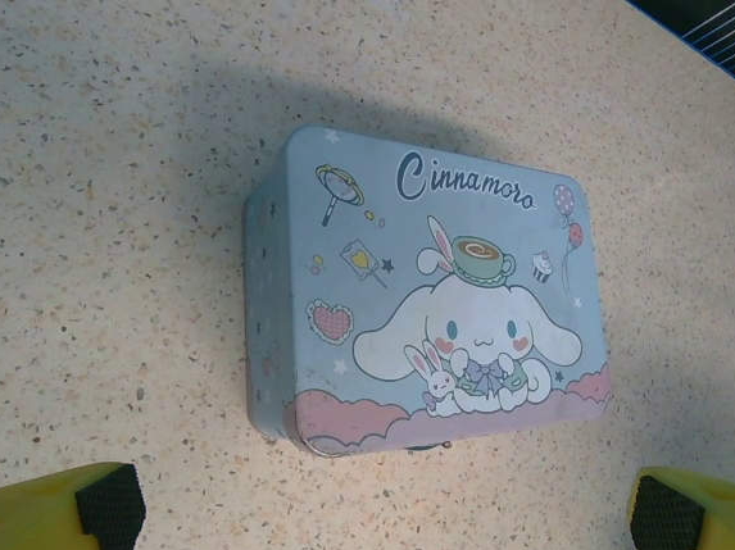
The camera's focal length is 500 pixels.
### What forward distance along the tool axis separates the fingertips from the pastel cartoon tin located at x=423, y=300, in cm?
12.2

### Is the pastel cartoon tin located at x=423, y=300 left or right of the gripper, and by how much, in cm? Count right as positive.
1.7

